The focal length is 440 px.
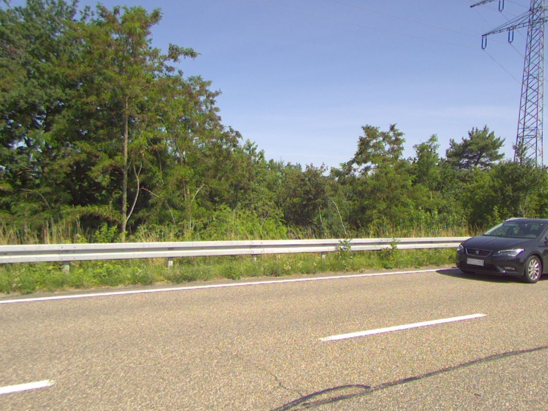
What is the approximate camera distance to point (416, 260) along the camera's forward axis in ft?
40.5

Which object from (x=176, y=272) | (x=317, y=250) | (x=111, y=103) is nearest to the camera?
(x=176, y=272)

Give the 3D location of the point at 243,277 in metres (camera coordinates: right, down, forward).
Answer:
(-0.64, 1.46, 9.22)

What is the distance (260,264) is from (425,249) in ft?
18.8

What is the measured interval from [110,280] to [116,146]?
408 inches

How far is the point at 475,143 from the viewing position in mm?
53536

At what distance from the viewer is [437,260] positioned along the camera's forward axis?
12635mm

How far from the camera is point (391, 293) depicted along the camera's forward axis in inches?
310

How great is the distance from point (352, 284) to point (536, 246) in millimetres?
5061

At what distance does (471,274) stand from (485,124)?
172 feet

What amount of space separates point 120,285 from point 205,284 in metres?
1.53

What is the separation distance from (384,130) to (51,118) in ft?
55.3

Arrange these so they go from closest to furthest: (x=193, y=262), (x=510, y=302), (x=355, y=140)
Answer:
(x=510, y=302)
(x=193, y=262)
(x=355, y=140)

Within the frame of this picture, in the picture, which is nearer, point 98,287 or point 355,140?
point 98,287

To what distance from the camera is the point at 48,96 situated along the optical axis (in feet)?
61.8

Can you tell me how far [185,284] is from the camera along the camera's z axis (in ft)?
26.8

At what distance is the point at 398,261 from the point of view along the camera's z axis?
12.0m

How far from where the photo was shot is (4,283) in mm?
7366

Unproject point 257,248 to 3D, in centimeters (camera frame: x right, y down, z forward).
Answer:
(-38, 96, 1026)

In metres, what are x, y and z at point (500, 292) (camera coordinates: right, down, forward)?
(4.16, 1.54, 8.12)

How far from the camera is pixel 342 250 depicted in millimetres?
11407

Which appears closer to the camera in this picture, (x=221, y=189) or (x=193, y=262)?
(x=193, y=262)

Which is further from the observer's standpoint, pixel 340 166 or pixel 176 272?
pixel 340 166
